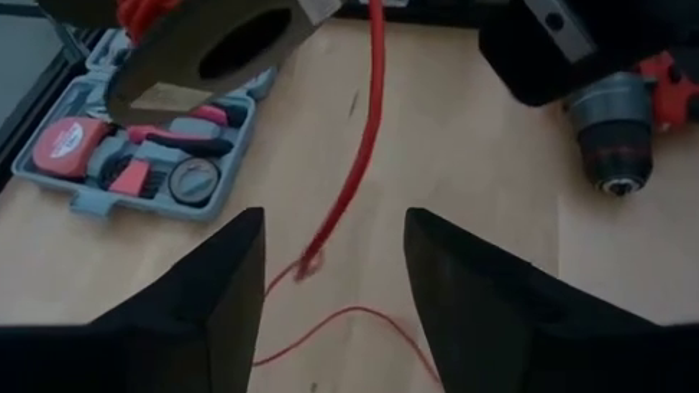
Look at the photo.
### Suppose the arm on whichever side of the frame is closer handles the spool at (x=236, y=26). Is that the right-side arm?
No.

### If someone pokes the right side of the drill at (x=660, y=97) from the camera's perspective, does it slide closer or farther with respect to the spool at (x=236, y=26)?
Closer.

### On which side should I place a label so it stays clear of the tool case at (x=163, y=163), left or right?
Right.

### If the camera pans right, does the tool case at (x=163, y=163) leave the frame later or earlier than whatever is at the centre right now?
Earlier.

